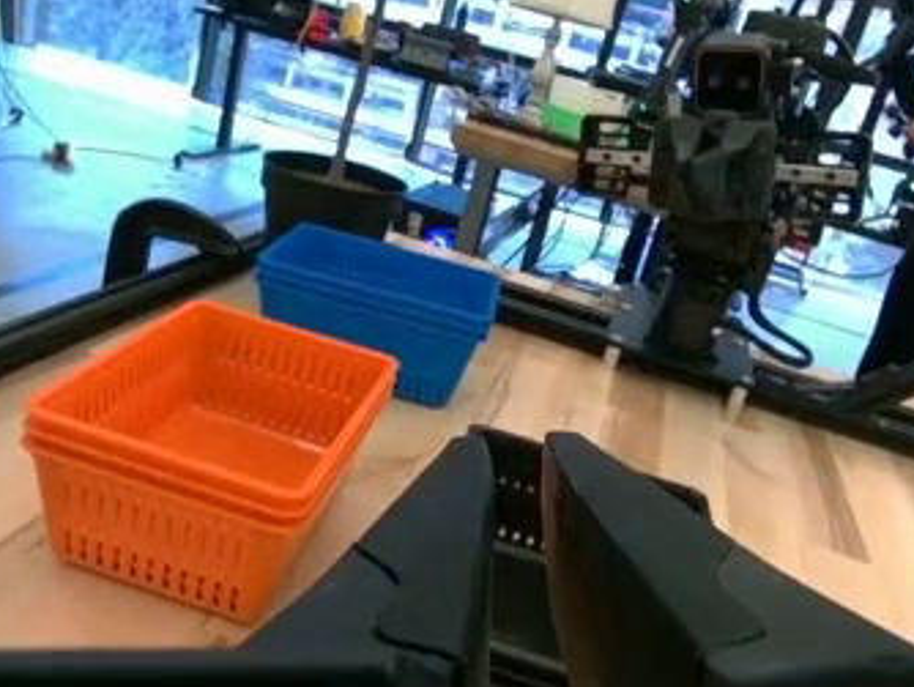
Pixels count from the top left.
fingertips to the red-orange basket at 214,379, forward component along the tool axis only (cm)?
Approximately 33.0 cm.
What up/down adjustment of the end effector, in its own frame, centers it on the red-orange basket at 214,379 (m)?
0.132 m down.
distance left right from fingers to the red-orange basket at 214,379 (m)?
0.126 m to the left.
